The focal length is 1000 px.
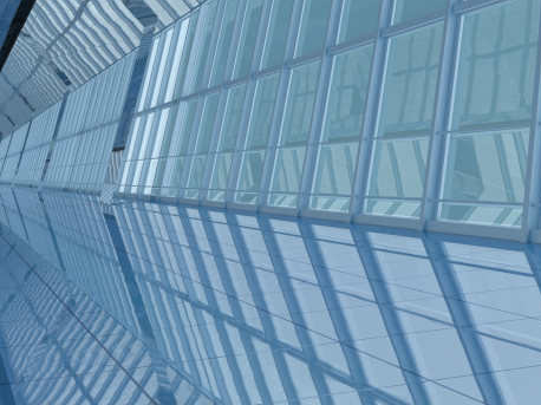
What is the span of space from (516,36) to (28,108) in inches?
1127

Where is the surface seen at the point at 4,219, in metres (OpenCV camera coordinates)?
(-5.19, 0.32, 20.75)

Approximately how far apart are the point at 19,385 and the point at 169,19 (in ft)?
68.5

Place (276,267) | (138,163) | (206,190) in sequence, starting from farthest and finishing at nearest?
(138,163), (206,190), (276,267)

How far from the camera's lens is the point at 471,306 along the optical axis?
6.00 metres

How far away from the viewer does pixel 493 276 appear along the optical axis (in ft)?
23.4

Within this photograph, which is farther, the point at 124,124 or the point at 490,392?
the point at 124,124

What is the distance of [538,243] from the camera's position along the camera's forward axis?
9.00 metres

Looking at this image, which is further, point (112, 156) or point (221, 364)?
point (112, 156)

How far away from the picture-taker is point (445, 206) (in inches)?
1370

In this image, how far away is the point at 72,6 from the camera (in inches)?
736

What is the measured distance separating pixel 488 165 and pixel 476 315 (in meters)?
31.4

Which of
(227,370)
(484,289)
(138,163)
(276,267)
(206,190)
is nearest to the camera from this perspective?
(227,370)

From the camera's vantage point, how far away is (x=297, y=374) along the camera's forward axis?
457 centimetres

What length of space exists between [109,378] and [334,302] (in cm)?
203

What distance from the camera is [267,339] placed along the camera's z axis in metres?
5.42

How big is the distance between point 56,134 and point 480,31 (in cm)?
1810

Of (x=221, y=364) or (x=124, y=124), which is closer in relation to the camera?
(x=221, y=364)

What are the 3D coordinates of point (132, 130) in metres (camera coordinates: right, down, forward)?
(-3.26, -1.60, 24.75)

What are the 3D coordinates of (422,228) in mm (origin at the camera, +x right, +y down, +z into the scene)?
(1537, 218, 11064)

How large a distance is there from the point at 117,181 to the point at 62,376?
2003 centimetres

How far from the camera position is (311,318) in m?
5.98

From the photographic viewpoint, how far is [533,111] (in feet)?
30.4
